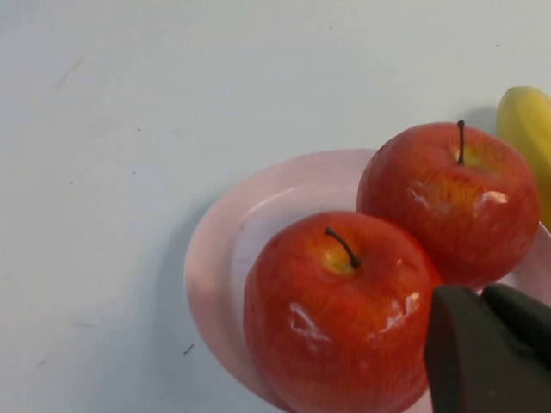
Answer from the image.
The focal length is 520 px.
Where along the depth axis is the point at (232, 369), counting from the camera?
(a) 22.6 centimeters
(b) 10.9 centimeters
a
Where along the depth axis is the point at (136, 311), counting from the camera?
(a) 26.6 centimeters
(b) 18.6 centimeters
a
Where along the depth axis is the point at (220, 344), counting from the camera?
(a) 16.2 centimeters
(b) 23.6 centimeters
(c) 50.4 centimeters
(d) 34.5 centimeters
b
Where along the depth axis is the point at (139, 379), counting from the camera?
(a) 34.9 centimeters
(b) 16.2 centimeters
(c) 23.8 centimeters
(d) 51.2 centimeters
c
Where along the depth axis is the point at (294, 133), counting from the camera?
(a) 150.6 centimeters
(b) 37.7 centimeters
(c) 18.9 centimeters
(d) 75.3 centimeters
b
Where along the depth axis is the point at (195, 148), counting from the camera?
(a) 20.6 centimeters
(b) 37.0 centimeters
b
